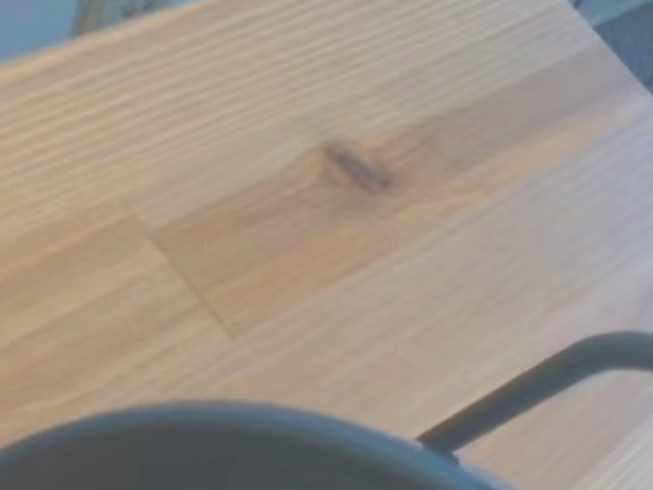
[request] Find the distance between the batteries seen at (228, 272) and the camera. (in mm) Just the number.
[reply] not in frame
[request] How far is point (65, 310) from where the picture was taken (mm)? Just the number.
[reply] 276
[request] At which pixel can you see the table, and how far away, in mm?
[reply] (55, 197), 293 mm
